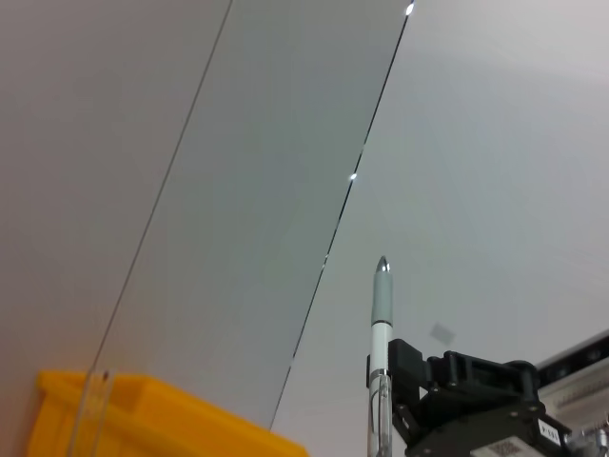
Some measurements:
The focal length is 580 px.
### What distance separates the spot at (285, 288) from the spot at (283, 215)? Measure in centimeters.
11 centimeters

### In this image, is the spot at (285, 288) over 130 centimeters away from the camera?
No

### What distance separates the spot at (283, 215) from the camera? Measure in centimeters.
74 centimeters

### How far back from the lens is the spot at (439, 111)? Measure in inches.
34 inches

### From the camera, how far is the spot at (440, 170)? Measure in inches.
33 inches

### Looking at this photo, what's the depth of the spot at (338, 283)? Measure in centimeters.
87 centimeters

